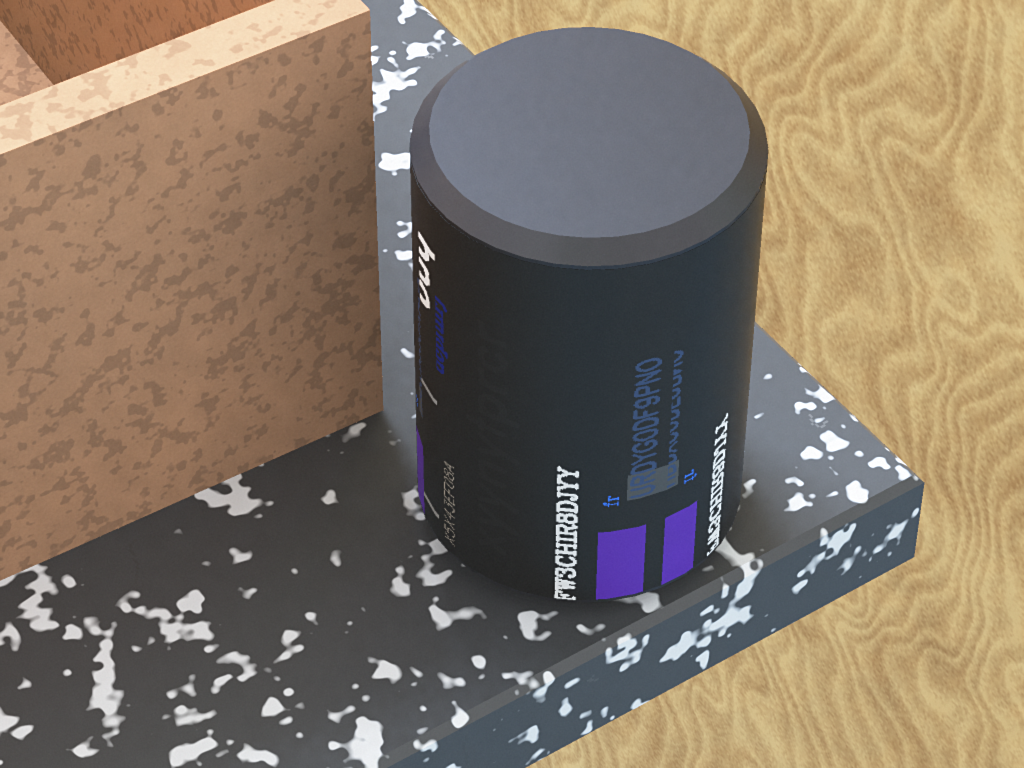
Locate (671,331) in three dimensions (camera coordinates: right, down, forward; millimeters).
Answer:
(33, -11, 667)

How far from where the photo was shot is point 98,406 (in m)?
0.712

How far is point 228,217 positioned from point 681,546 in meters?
0.123

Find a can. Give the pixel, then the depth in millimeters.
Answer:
[584,309], 656 millimeters

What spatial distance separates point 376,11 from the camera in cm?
87.2

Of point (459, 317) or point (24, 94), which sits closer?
point (459, 317)

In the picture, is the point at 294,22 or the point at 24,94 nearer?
the point at 294,22

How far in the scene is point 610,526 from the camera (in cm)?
70.3

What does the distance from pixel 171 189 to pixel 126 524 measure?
9.5cm

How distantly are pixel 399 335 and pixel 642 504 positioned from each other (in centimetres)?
10.7

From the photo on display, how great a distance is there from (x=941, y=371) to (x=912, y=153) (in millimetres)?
92

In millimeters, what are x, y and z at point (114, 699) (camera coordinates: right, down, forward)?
(-86, 68, 706)

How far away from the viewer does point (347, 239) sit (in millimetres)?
723

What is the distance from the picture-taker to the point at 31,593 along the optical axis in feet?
2.386

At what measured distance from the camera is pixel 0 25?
33.95 inches

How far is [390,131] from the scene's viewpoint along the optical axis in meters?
0.838

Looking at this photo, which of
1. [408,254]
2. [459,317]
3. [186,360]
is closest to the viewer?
[459,317]

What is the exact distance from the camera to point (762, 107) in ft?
4.134
